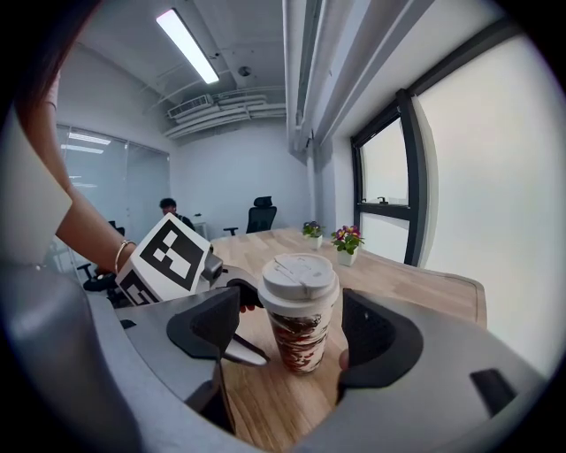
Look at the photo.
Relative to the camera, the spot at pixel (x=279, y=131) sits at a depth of 2.45 m.
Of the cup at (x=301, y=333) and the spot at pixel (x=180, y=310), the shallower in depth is the spot at pixel (x=180, y=310).
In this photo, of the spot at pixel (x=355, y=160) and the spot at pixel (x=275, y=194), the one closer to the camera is the spot at pixel (x=355, y=160).
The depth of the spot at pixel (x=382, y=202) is 1.14 m.
